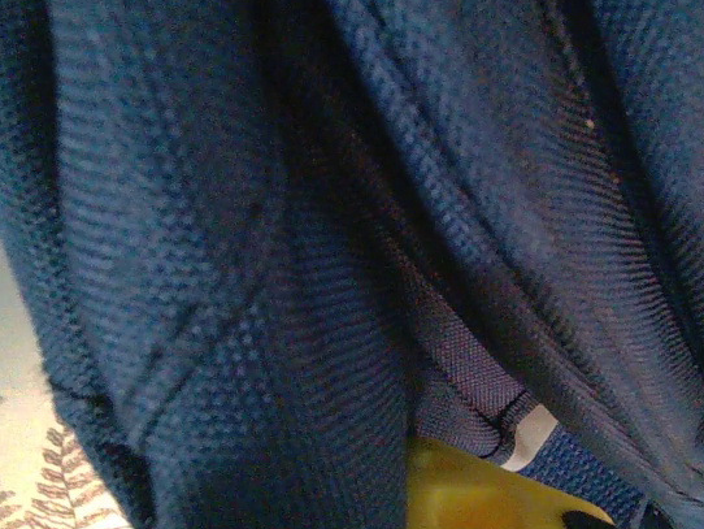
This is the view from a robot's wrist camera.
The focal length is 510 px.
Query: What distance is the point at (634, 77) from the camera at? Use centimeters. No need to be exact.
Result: 7 cm
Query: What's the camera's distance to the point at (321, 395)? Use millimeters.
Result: 60 mm
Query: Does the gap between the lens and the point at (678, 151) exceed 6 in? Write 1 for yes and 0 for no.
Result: 0
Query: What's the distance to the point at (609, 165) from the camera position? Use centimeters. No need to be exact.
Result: 8 cm
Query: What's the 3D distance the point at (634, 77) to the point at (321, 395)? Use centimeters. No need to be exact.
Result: 6 cm
